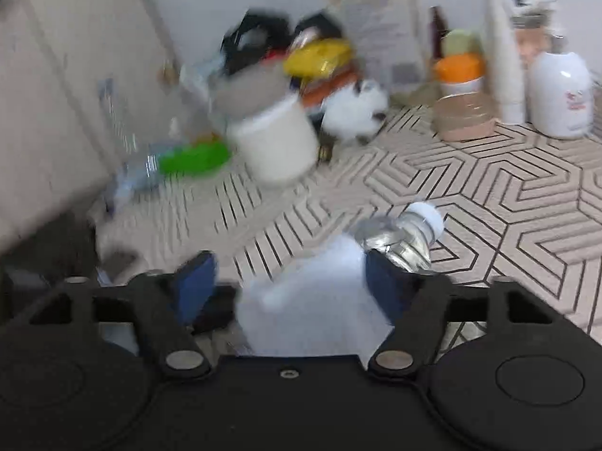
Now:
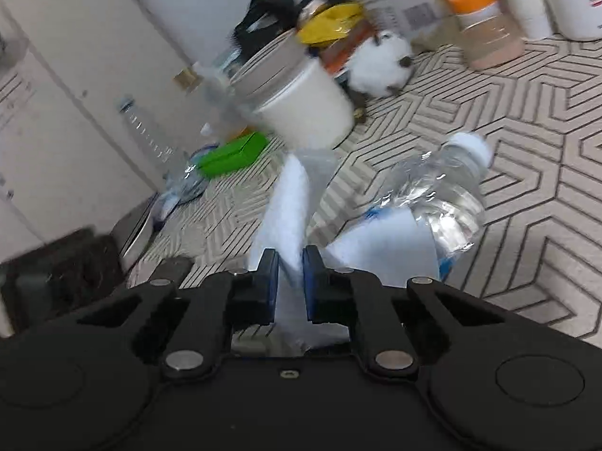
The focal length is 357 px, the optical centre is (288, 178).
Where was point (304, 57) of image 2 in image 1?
[285, 91]
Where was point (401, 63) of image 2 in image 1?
[375, 117]
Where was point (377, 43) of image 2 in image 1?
[357, 91]
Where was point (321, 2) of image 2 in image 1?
[314, 33]
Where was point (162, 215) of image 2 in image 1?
[116, 202]
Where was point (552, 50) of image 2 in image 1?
[519, 138]
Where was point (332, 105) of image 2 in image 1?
[301, 142]
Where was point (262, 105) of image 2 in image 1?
[237, 127]
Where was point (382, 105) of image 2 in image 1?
[348, 150]
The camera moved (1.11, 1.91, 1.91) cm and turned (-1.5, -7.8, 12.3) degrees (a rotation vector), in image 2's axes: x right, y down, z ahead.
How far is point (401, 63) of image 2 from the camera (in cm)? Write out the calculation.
Same point in image 1: (375, 117)
Lens distortion: too large to triangulate
Depth by eye: about 37.5 cm
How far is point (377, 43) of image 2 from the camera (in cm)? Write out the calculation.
Same point in image 1: (357, 91)
Lens distortion: too large to triangulate
Depth by eye: about 38.1 cm
